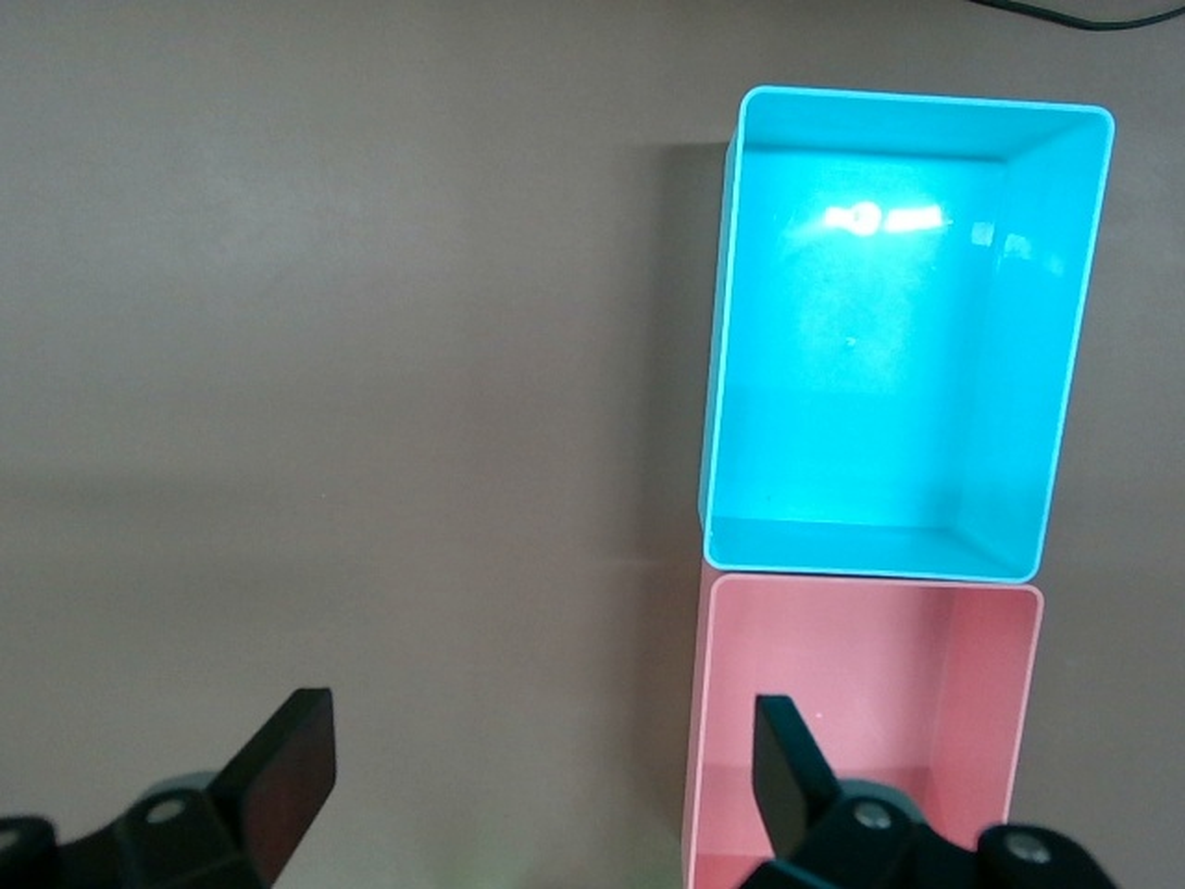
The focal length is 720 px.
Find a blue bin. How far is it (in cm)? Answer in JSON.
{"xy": [908, 236], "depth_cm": 56.3}
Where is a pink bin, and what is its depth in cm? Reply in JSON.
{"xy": [908, 675], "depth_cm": 62.2}
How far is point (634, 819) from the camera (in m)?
0.649
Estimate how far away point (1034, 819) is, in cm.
64.7
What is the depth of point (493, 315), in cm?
57.3
